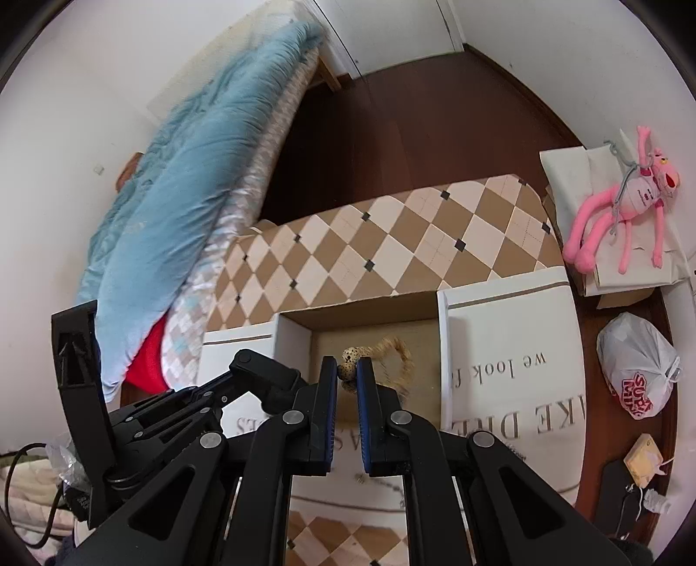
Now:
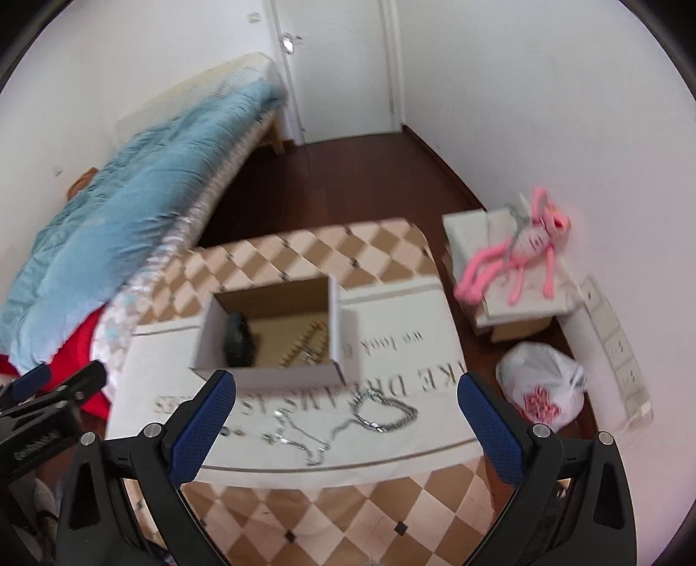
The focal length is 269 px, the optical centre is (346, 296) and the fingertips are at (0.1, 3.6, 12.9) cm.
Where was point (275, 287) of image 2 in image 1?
[369, 302]
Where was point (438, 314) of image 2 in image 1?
[565, 327]
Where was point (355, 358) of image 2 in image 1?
[464, 388]
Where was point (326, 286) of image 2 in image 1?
[435, 305]
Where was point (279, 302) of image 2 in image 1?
[370, 314]
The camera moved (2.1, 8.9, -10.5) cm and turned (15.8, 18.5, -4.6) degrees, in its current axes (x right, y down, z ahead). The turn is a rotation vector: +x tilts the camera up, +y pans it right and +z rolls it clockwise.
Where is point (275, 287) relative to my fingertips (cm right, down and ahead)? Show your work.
In image 1: (369, 302)
Lens distortion: small
Without the rotation = (369, 302) rotated by (-15.8, -18.5, 4.6) degrees = (276, 379)
Parallax in y = 379 − 287 = 92 px
Pixels from centre = 379 − 296 = 83 px
Depth = (focal length × move down − pixels from centre × move ahead) ÷ parallax = (269 × 8.9 − 83 × (-10.5)) ÷ 92 = (2394.1 − (-871.5)) ÷ 92 = 3265.6 ÷ 92 = 35.5 cm
Right of the camera ≈ -9.6 cm
Down from the camera ≈ -1.2 cm
From the fingertips = (right, down, depth) − fingertips = (-9.6, -1.2, 35.5) − (0.1, 3.6, 12.9) = (-9.7, -4.8, 22.6) cm
Is that point where the fingertips would close? no
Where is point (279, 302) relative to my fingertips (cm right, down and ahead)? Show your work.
In image 1: (370, 314)
Lens distortion: small
Without the rotation = (370, 314) rotated by (-15.8, -18.5, 4.6) degrees = (275, 392)
Parallax in y = 392 − 302 = 90 px
Pixels from centre = 392 − 296 = 96 px
Depth = (focal length × move down − pixels from centre × move ahead) ÷ parallax = (269 × 8.9 − 96 × (-10.5)) ÷ 90 = (2394.1 − (-1008)) ÷ 90 = 3402.1 ÷ 90 = 37.8 cm
Right of the camera ≈ -9.6 cm
Down from the camera ≈ 0.9 cm
From the fingertips = (right, down, depth) − fingertips = (-9.6, 0.9, 37.8) − (0.1, 3.6, 12.9) = (-9.7, -2.7, 24.9) cm
Is that point where the fingertips would close? no
